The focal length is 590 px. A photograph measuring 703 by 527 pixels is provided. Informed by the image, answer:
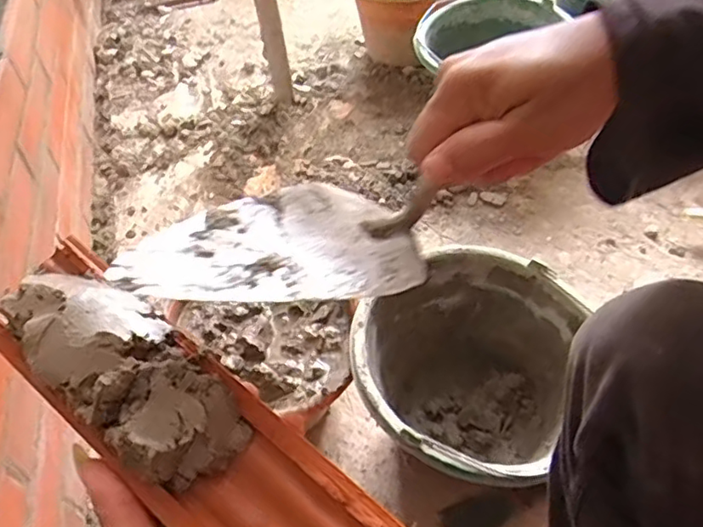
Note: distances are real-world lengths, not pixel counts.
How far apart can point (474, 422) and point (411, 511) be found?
0.424 feet

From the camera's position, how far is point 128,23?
4.684ft

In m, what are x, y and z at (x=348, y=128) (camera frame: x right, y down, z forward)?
(-0.008, -0.265, 1.147)

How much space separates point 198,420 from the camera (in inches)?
9.67

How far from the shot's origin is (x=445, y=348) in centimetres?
81.9

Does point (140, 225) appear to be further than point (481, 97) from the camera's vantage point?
Yes

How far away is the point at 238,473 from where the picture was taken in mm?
259

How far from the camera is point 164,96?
1.242m

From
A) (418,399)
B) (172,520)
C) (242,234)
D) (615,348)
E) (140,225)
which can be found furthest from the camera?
(140,225)

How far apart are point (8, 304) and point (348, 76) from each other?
1080 mm

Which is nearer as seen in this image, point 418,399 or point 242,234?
point 242,234

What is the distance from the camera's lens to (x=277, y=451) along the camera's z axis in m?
0.261

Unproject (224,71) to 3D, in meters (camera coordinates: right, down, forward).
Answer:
(-0.286, -0.433, 1.292)

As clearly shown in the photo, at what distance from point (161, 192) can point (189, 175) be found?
0.061m

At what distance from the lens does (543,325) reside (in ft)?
2.388

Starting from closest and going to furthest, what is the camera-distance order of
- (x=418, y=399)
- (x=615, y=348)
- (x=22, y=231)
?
(x=615, y=348) → (x=22, y=231) → (x=418, y=399)

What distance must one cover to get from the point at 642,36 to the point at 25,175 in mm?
717

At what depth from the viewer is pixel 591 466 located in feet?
1.215

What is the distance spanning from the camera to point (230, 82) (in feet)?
4.173

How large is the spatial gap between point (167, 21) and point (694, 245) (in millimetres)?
1242

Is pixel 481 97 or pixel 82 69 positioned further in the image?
pixel 82 69

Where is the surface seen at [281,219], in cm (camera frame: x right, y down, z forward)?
(-3.5, -2.2, 29.4)

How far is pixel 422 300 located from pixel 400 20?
0.681 m
